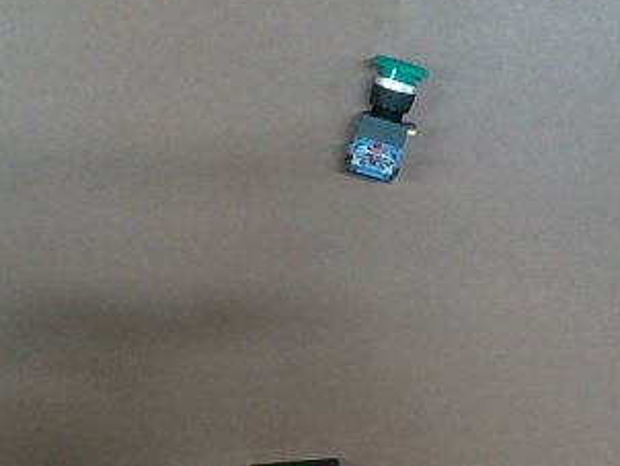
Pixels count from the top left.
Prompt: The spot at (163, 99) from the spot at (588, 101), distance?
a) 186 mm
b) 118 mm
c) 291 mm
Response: c)

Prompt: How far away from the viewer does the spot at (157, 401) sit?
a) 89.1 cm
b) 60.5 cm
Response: b)

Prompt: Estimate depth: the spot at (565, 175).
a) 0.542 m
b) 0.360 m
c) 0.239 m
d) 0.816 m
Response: a)

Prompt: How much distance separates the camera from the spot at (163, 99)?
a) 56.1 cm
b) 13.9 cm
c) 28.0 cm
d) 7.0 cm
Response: a)

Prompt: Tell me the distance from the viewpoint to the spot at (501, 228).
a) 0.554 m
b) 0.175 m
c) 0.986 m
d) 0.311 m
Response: a)

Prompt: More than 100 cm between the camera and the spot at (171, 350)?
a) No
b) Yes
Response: a)

